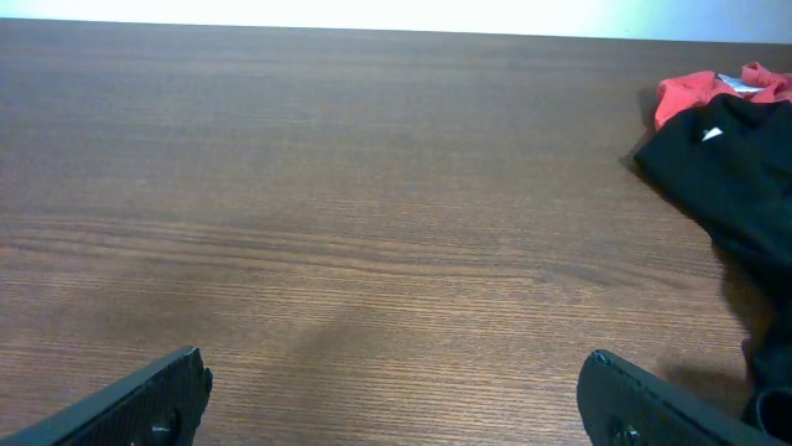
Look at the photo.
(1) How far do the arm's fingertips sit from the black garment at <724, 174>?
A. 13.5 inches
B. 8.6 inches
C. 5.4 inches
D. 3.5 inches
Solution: A
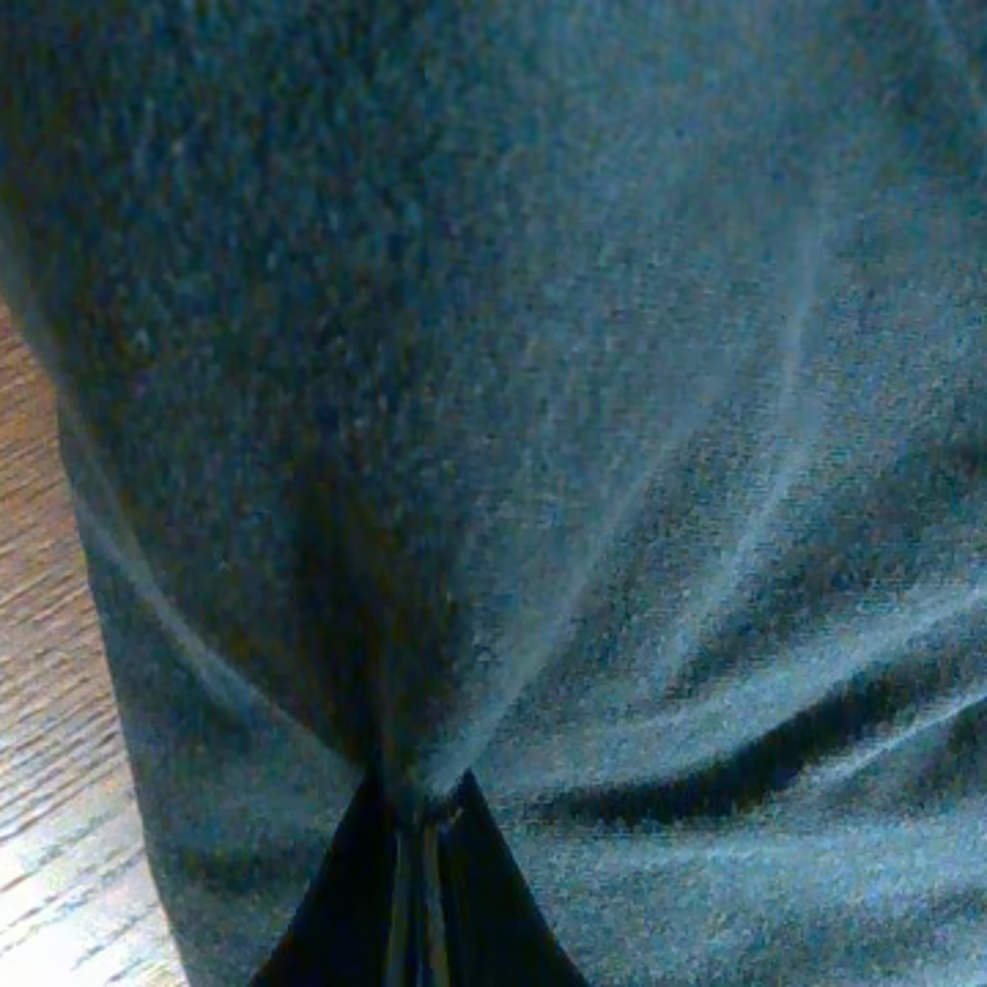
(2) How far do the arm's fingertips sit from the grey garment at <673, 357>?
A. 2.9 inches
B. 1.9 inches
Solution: A
